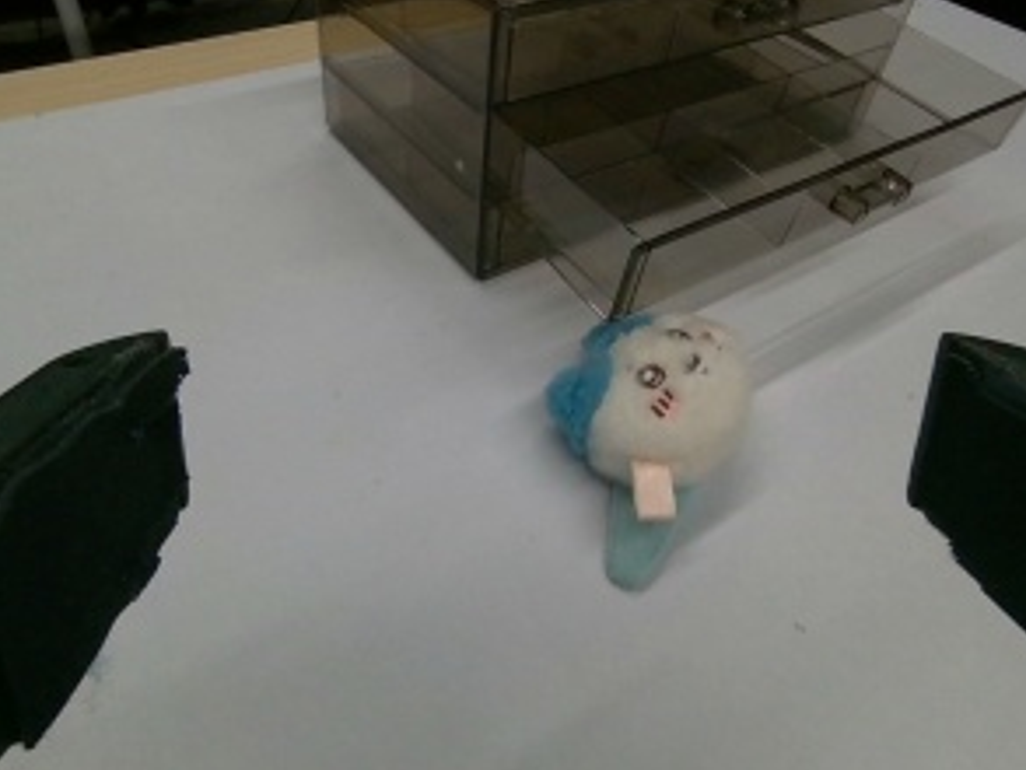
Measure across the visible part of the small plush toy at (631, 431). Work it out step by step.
Actual span ≈ 5.0 cm
Edge pixels: (551, 383), (700, 474)
Apparent span = √((700 - 551)² + (474 - 383)²) = 175 px
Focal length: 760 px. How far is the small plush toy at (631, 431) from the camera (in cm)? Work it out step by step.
Depth = focal length · actual span / apparent span = 760 · 5.0 / 175 = 21.7 cm
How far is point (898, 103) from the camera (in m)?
0.347
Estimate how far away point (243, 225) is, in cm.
30.8
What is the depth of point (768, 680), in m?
0.191
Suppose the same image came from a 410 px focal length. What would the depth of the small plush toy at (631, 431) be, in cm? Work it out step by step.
Depth = focal length · actual span / apparent span = 410 · 5.0 / 175 = 11.7 cm
